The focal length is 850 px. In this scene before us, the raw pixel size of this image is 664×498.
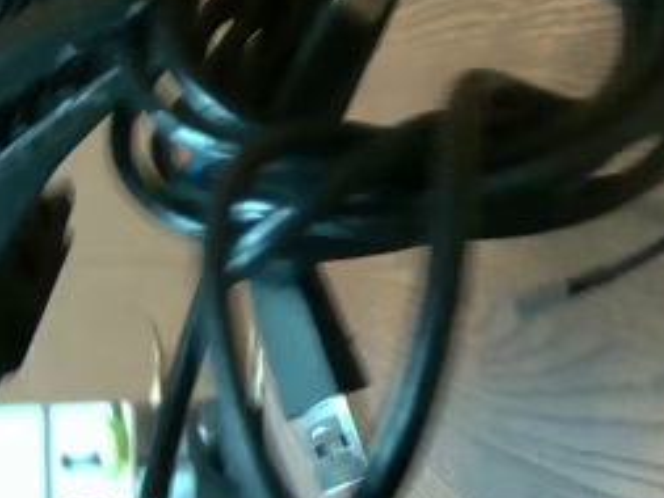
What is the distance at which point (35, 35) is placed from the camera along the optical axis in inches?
5.17

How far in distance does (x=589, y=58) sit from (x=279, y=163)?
0.269 meters

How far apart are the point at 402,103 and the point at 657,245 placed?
25.7 centimetres

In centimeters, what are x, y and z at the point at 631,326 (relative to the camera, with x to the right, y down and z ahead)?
(11.8, 3.0, 33.0)

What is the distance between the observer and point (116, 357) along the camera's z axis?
0.879 metres

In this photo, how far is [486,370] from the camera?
1.460 feet

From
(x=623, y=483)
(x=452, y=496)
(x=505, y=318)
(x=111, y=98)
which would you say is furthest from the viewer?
(x=452, y=496)

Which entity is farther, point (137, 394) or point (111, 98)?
point (137, 394)

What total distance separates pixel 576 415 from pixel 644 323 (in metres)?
0.065

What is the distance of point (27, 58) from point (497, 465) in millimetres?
359

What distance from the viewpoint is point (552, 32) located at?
37.9 cm

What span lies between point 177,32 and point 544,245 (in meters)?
0.287

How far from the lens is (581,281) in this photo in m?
0.363

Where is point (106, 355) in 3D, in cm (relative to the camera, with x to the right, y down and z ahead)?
(-22.8, 10.7, 87.4)

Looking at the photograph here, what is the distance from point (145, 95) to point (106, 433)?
410.1cm

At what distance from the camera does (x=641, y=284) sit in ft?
1.065

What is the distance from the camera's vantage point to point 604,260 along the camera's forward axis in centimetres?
34.6

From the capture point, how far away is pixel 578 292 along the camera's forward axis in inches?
14.37

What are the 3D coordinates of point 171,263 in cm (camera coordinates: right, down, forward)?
(-16.4, 1.5, 88.7)

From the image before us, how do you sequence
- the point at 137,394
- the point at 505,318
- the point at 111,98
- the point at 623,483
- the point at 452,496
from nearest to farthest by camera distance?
the point at 111,98
the point at 623,483
the point at 505,318
the point at 452,496
the point at 137,394

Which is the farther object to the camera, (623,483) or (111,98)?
(623,483)

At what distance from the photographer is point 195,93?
0.127 metres
